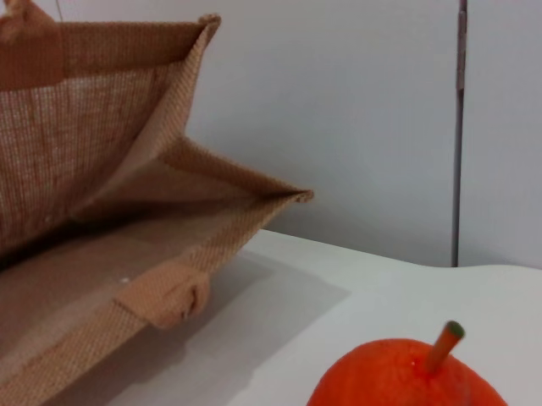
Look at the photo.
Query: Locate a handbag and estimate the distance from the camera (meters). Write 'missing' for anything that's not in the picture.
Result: <93, 211>, 0.333 m
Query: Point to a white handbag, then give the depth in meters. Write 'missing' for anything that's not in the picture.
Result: missing
